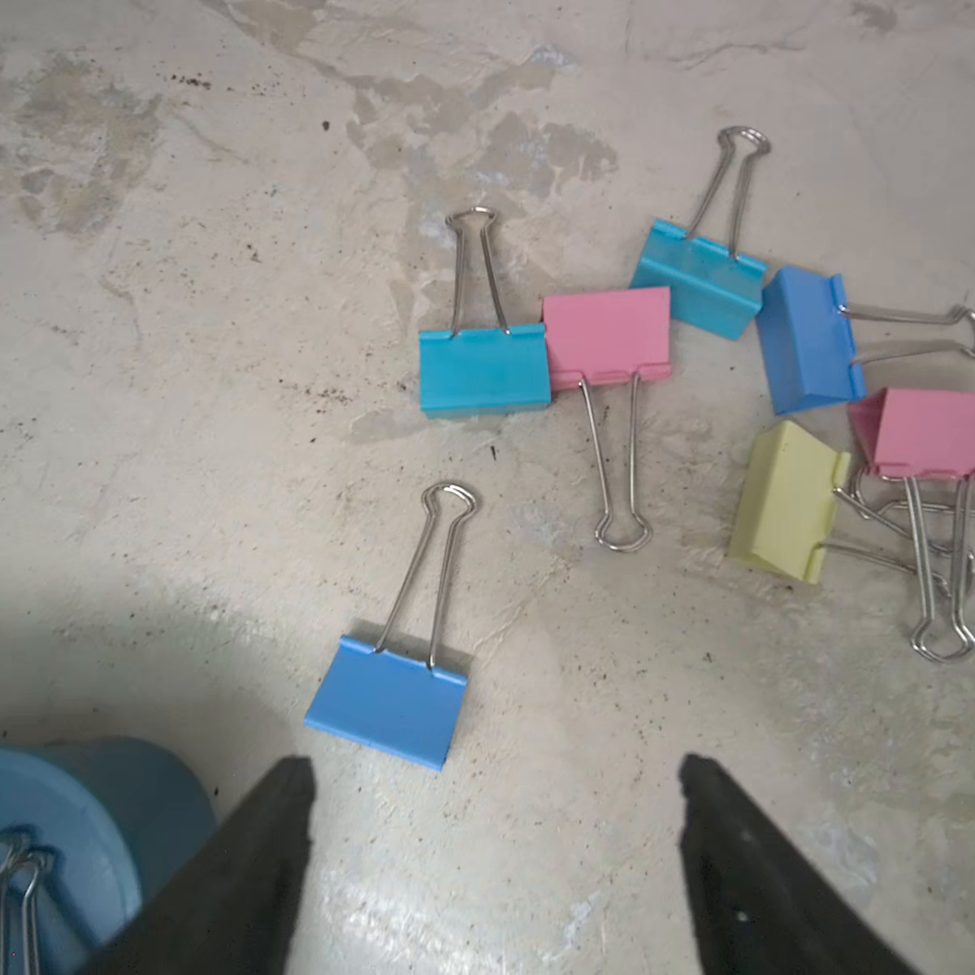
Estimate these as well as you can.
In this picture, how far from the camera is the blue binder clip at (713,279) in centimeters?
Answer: 22.6 centimetres.
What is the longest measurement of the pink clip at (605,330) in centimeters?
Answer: 4.9 centimetres.
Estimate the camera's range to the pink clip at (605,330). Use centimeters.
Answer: 22.1 centimetres.
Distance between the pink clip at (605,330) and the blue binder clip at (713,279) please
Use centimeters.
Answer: 5.1 centimetres.
